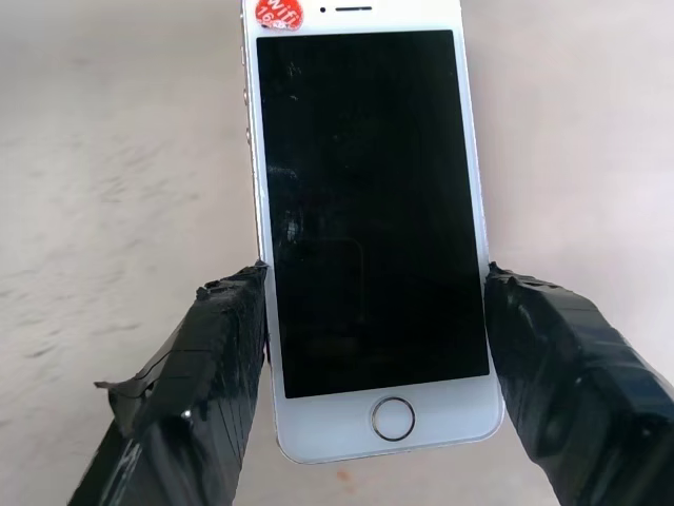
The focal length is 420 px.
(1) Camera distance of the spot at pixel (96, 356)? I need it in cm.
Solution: About 11.8 centimetres
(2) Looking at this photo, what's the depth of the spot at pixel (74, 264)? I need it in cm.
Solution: About 11.8 centimetres
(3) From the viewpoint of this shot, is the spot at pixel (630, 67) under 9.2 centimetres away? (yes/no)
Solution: No
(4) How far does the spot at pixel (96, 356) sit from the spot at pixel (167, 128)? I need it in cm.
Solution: About 6.9 centimetres
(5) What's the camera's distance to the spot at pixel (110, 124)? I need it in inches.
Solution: About 4.7 inches
